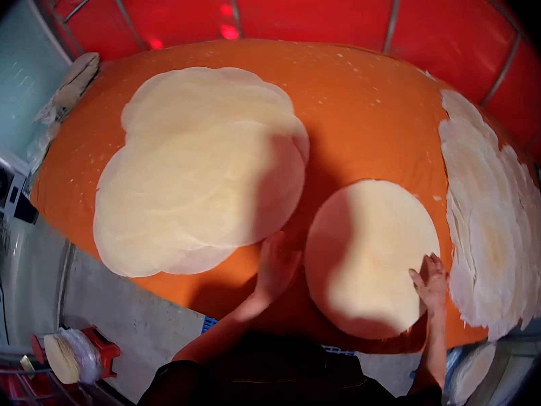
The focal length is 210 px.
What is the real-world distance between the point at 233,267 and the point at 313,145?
0.386 meters

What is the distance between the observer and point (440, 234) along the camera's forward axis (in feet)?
1.480

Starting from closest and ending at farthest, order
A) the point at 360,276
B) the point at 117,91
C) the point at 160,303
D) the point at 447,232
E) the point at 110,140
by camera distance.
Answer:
the point at 360,276, the point at 447,232, the point at 110,140, the point at 117,91, the point at 160,303

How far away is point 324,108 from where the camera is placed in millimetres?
614

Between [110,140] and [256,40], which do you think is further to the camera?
[256,40]

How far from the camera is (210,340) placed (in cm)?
31.1

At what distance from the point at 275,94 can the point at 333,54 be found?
445 mm

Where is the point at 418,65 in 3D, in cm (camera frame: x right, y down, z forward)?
(84.5, -76.7, 74.4)

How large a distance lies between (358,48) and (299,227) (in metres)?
0.980

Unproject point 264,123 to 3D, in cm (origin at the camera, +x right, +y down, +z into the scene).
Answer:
(-1.5, -23.6, 58.4)

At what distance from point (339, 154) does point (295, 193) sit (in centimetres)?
17.7

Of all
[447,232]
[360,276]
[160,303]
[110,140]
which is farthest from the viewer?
[160,303]

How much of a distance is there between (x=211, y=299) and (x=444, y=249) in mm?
659

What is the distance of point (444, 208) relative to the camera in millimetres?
484

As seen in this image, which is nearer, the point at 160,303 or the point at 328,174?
the point at 328,174

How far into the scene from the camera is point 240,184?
0.521 m

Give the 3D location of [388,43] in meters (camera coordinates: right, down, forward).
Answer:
(0.656, -0.865, 0.737)

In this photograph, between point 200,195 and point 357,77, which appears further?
point 357,77

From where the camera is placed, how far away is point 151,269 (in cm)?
45.0

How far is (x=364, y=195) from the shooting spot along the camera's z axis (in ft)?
1.578

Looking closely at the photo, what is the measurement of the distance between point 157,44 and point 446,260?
1.862 m

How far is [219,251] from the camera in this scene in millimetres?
473

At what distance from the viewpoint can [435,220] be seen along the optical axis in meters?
0.465
